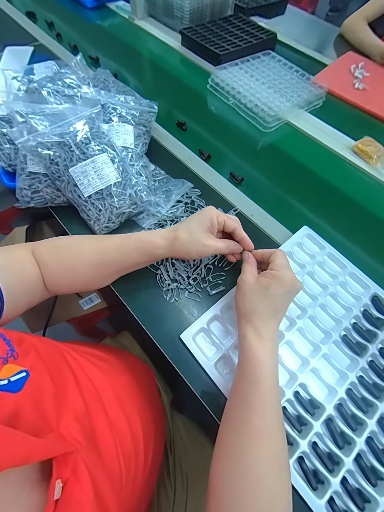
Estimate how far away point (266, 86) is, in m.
0.607
